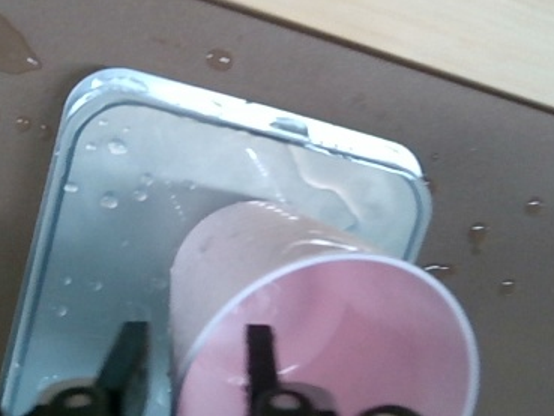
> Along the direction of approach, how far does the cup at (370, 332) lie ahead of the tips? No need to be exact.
Around 3 cm
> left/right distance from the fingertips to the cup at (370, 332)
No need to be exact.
6 cm right
